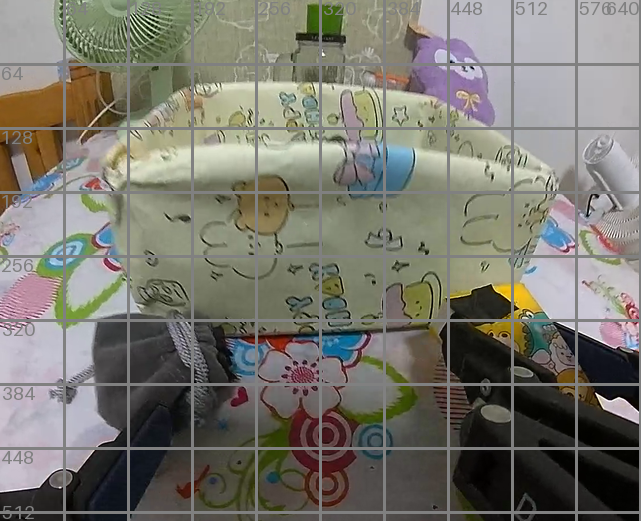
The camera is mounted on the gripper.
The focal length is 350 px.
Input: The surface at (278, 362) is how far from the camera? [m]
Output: 0.163
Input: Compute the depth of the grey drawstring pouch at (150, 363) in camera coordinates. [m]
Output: 0.116
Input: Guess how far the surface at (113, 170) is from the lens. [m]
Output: 0.103
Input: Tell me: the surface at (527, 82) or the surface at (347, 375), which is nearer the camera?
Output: surface at (347, 375)
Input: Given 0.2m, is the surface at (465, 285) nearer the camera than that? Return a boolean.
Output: true
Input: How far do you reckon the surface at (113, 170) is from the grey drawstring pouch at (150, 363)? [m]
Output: 0.071
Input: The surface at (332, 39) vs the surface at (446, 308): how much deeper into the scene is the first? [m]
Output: 0.289
